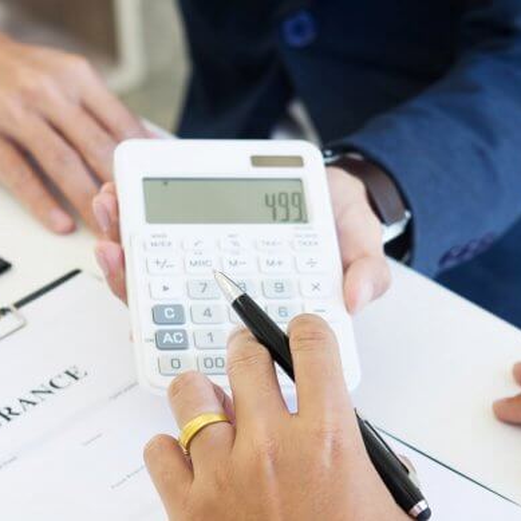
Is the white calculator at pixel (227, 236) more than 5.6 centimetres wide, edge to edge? yep
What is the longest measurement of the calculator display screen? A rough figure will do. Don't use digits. nine centimetres
